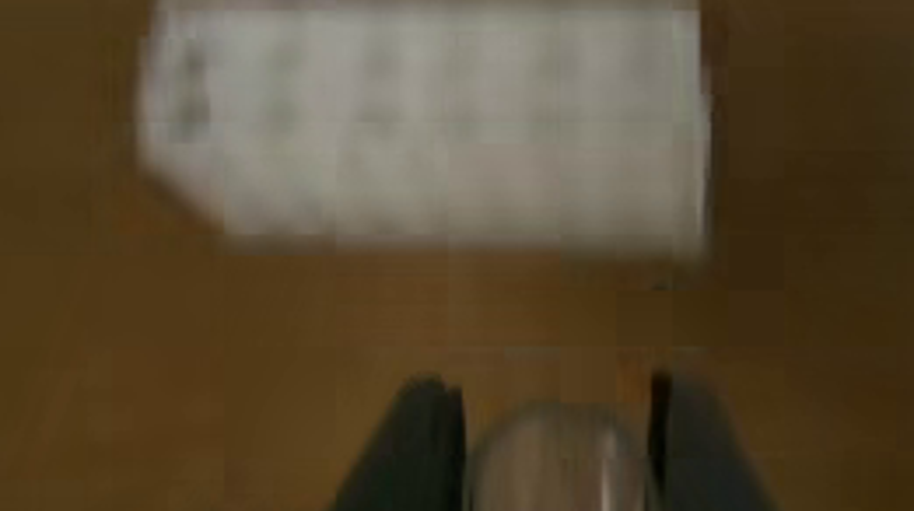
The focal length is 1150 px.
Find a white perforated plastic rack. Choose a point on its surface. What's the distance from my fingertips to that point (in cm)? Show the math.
Where the fingertips would meet: pixel (566, 431), depth ≈ 9.8 cm
White perforated plastic rack: pixel (393, 103), depth ≈ 35.1 cm
Forward = object depth - fingertip depth = 35.1 - 9.8 = 25.3 cm
Right of the fingertips ≈ -5.2 cm
Down from the fingertips ≈ -2.6 cm
Distance = sqrt(forward^2 + right^2 + down^2) = sqrt(25.3^2 + (-5.2)^2 + (-2.6)^2) = 26.0 cm
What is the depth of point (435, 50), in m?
0.354
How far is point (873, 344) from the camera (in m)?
0.388
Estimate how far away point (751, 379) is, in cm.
38.7
